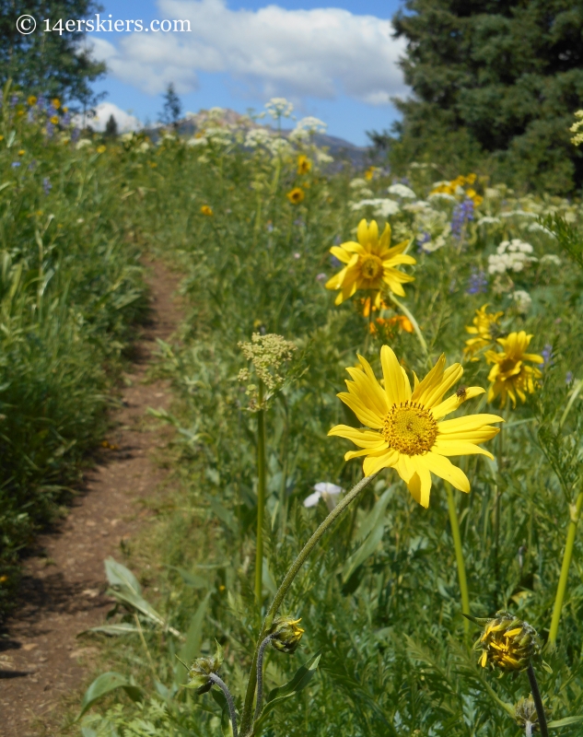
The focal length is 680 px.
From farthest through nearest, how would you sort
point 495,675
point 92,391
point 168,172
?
1. point 168,172
2. point 92,391
3. point 495,675

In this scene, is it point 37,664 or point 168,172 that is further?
point 168,172

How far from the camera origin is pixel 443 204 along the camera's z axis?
19.7 ft

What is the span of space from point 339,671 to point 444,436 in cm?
47

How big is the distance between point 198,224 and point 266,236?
2.42 m

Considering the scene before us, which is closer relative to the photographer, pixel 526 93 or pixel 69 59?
pixel 526 93

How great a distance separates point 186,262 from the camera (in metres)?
6.23

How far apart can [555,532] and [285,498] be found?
83 cm

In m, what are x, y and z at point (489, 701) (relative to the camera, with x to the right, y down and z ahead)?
(0.34, 0.58, 1.18)

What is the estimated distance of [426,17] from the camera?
2119 centimetres

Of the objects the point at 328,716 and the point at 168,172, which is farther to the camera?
the point at 168,172

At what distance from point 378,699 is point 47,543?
1744 mm

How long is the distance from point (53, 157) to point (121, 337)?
1.93 meters

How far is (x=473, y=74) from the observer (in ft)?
67.5

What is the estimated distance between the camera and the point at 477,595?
1.58 meters

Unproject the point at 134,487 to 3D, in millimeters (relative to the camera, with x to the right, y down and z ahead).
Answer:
(-710, 541, 3084)

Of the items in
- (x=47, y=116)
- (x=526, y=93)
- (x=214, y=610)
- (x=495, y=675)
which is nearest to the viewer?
(x=495, y=675)

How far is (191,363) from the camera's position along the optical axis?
394cm

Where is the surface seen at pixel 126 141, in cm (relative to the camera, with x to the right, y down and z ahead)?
(-249, -342, 1026)

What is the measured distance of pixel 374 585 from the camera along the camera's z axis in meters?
2.01

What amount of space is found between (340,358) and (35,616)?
131cm

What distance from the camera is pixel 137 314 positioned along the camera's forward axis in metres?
5.00

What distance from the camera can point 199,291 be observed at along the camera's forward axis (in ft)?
17.9
